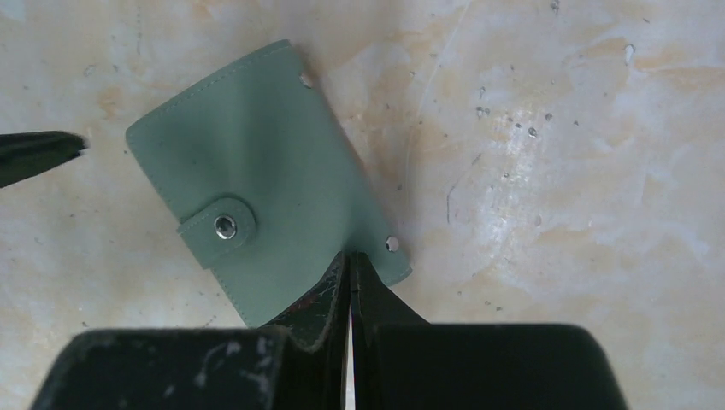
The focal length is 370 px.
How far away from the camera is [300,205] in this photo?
15.3cm

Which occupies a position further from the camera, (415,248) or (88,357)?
(415,248)

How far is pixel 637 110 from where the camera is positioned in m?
0.13

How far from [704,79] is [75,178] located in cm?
26.1

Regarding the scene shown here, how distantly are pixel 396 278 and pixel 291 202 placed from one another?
5.5 cm

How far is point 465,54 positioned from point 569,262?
0.09 m

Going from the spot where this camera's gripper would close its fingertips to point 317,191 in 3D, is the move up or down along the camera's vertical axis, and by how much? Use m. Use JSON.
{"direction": "up", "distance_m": 0.027}

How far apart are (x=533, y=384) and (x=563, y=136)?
129 millimetres

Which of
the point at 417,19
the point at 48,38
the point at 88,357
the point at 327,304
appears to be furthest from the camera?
the point at 48,38

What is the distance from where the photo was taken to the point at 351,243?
0.16 m

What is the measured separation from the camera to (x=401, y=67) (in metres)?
0.14

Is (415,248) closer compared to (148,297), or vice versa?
(415,248)

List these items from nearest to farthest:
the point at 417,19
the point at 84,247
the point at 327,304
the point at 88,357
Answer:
1. the point at 88,357
2. the point at 327,304
3. the point at 417,19
4. the point at 84,247

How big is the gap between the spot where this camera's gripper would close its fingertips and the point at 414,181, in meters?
0.04

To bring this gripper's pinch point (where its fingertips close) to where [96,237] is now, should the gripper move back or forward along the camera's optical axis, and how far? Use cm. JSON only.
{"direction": "forward", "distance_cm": 3.4}

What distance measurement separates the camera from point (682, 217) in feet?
0.45

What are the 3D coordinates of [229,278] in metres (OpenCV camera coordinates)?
(-0.059, 0.031, 0.163)

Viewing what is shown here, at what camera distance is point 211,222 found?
153 mm

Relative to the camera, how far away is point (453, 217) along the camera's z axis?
0.15 m

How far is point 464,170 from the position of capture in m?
0.15

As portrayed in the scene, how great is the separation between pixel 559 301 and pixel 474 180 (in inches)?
2.53

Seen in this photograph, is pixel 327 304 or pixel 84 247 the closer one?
pixel 327 304

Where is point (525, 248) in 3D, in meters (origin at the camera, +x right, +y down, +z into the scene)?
(0.067, 0.017, 0.151)

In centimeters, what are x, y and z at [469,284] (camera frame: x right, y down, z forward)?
(4.6, 3.3, 15.9)

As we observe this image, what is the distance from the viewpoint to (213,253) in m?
0.16

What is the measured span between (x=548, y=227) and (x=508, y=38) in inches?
2.91

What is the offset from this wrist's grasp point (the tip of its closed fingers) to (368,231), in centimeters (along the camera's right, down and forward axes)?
(0.7, -1.1, 0.5)
